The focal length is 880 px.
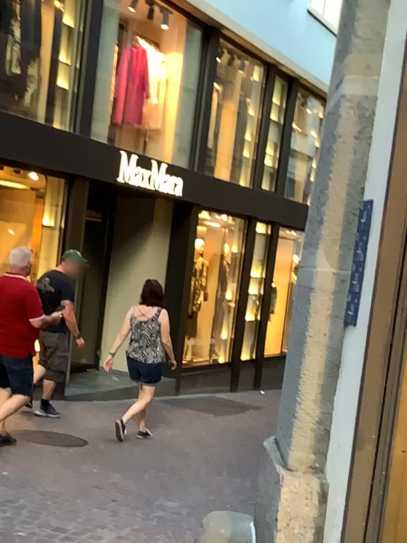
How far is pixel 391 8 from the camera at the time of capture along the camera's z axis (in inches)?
121

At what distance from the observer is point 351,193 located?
3234 millimetres

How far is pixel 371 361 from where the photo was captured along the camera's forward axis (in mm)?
3019

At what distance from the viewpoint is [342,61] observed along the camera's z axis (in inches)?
138

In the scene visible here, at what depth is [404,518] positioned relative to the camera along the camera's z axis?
3.02m

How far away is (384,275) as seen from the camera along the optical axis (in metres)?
2.99

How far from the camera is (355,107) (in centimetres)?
332

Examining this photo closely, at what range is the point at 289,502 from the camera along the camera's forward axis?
10.8 feet

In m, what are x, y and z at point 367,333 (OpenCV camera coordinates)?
(0.56, 0.21, 3.03)

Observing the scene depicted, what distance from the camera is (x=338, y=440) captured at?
10.7ft
